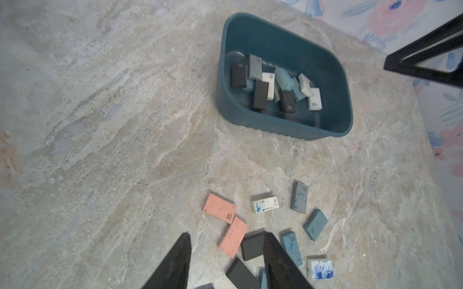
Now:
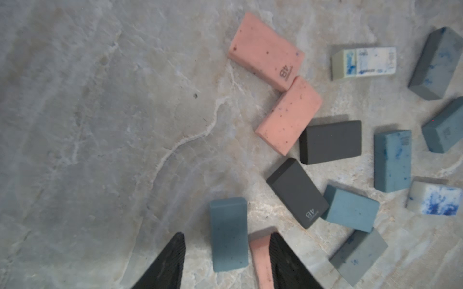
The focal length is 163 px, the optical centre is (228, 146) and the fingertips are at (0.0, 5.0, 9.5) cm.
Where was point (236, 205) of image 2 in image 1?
out of view
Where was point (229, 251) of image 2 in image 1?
out of view
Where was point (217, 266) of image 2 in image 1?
out of view
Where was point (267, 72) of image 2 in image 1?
[221, 217]
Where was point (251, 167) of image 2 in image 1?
[217, 266]
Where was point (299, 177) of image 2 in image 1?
[242, 269]
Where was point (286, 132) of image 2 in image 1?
[232, 245]
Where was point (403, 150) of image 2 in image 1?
[293, 243]
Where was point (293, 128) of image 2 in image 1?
[235, 242]
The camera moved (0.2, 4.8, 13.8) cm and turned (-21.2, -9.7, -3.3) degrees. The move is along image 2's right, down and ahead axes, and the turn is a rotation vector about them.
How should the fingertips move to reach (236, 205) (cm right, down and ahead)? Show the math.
Same point in image 1: out of view, so can't triangulate
Estimated depth ≈ 10.5 cm
Right of the camera ≈ 0.5 cm
Down from the camera ≈ 3.6 cm
Offset = (right, down, depth) − fingertips = (0.5, 3.6, 10.5) − (0.0, 5.0, 9.5) = (0.5, -1.4, 1.0) cm
If I closed now, would that point be between the fingertips? no
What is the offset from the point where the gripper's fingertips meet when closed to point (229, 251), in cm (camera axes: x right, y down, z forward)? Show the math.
Same point in image 1: out of view, so can't triangulate
Estimated depth ≈ 10.8 cm
Right of the camera ≈ 0.1 cm
Down from the camera ≈ 6.5 cm
Offset = (right, down, depth) − fingertips = (0.1, 6.5, 10.8) − (0.0, 5.0, 9.5) = (0.1, 1.5, 1.3) cm
If I closed now, would that point be between the fingertips? no
